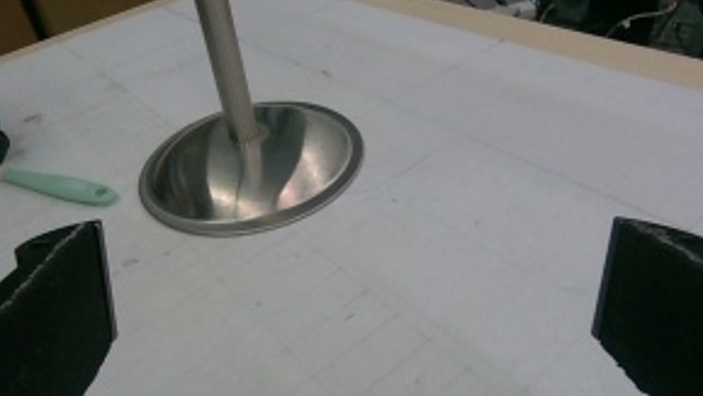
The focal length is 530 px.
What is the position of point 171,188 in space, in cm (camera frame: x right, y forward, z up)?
(-11.1, 31.7, 0.6)

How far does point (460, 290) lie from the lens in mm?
243

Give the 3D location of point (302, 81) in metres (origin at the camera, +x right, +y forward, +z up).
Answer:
(-0.041, 0.433, 0.095)

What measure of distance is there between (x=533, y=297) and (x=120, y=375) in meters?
0.183

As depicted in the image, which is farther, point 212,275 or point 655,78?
point 655,78

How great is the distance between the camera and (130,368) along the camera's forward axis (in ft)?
0.723

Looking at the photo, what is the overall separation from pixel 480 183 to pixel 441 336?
0.110 metres

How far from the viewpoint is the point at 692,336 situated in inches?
3.09

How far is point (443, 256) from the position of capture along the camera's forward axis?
26.1 cm

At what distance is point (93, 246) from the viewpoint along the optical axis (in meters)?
0.080

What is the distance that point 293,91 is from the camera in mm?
419

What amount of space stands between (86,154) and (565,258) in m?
0.323

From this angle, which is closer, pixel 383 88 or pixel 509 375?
pixel 509 375

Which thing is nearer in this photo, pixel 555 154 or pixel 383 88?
pixel 555 154

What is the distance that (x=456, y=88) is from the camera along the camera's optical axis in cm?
39.6

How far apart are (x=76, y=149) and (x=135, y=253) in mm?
151

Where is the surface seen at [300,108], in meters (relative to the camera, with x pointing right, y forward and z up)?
(-0.037, 0.378, 0.064)

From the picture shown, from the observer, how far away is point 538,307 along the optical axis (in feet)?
0.762

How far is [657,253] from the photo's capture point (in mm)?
84

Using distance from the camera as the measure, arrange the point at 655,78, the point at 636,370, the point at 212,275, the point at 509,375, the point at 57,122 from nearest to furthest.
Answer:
the point at 636,370
the point at 509,375
the point at 212,275
the point at 655,78
the point at 57,122

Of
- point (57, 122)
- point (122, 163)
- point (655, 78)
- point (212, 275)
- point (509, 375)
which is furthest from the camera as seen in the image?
point (57, 122)

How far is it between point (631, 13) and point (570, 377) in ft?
5.754

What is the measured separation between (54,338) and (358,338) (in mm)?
169
